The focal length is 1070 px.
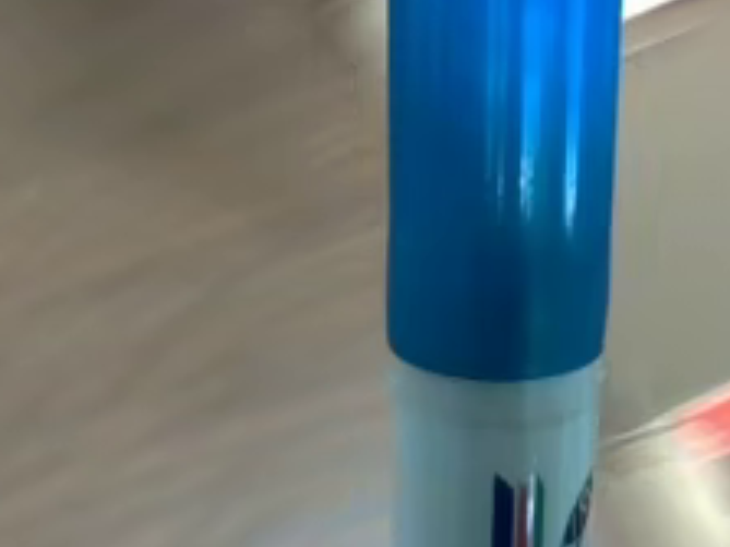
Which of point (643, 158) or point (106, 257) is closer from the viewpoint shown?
point (643, 158)

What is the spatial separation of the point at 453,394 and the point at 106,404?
0.249m

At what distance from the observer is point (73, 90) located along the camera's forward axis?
0.312 m

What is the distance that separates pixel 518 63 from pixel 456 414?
0.023 meters

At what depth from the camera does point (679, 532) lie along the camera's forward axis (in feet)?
0.712

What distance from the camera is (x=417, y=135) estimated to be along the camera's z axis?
69 mm

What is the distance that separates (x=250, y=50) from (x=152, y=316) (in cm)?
8.1

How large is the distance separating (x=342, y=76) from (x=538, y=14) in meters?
0.255

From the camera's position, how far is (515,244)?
0.220 ft

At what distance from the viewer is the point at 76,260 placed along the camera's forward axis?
0.308m

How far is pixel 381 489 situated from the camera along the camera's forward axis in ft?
1.004

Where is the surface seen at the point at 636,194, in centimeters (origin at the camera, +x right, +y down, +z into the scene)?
(6.8, -1.9, 26.2)

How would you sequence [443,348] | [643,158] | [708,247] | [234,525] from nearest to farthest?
1. [443,348]
2. [708,247]
3. [643,158]
4. [234,525]

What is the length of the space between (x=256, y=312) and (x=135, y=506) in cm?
6.4

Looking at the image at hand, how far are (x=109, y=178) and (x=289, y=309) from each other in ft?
0.205

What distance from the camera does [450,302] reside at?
0.069 meters

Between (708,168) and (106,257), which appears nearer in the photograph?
(708,168)

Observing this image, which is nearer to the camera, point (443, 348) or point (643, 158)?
point (443, 348)

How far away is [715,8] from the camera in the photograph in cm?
30.6

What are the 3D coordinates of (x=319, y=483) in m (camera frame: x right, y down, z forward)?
(-0.013, 0.061, 0.306)

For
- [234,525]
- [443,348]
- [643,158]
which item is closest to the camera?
[443,348]

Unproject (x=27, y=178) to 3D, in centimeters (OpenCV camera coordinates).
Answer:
(-9.3, -2.6, 30.9)

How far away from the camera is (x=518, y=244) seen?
6.7cm
